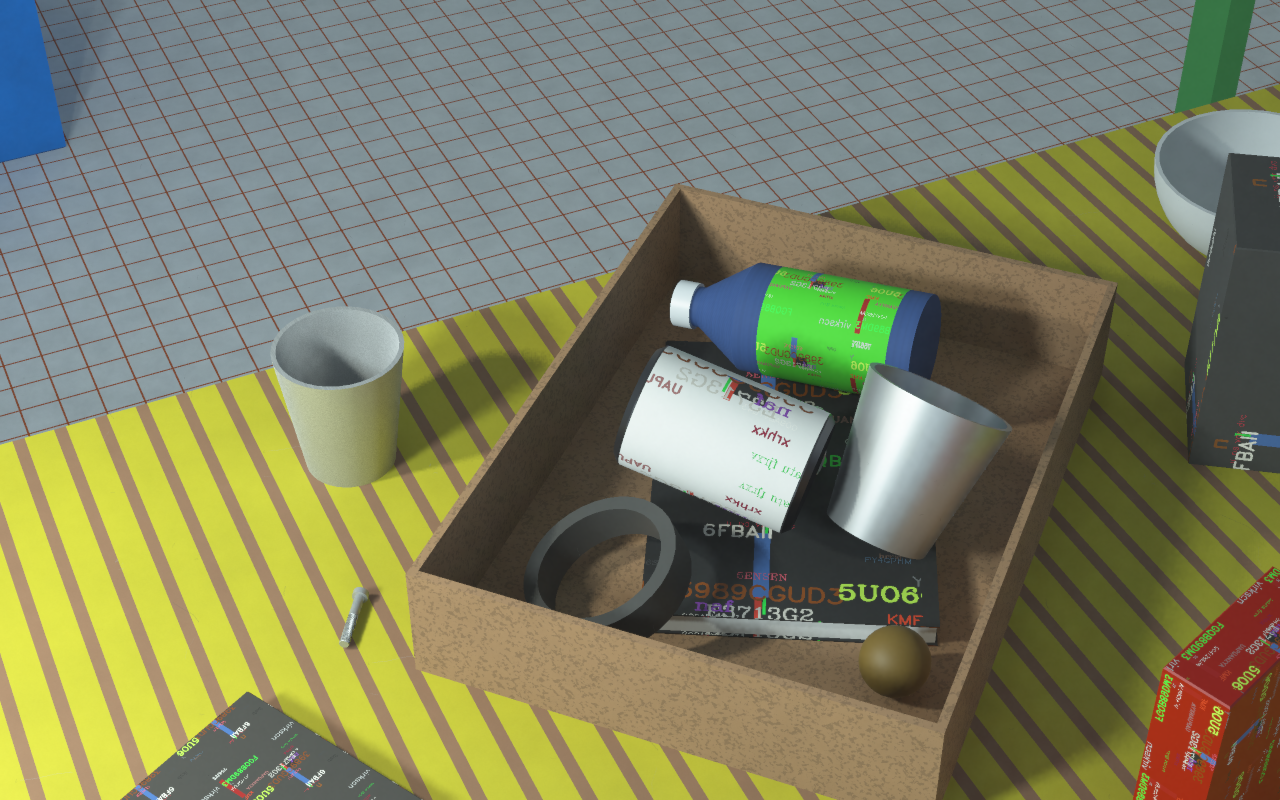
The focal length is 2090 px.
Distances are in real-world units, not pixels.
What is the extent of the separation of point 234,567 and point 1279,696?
0.601m

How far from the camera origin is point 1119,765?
1121 millimetres

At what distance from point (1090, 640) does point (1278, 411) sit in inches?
7.81

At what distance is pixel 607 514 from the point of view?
1207mm

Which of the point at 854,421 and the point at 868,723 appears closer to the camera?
the point at 868,723

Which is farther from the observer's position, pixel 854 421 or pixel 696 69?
pixel 696 69

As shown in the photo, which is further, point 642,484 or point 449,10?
point 449,10

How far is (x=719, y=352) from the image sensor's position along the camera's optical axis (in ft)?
4.466

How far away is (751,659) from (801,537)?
0.293 feet

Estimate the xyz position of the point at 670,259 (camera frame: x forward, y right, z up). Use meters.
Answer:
(1.423, 0.021, 0.096)

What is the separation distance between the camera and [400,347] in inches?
49.44

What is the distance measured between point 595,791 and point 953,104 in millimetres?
2076

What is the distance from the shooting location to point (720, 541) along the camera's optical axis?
122.7 cm

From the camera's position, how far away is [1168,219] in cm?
146.0

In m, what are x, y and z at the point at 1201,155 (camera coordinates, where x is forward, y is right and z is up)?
(1.506, 0.404, 0.176)

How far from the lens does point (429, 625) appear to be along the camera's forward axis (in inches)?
45.18

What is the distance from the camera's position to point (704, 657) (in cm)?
108.1
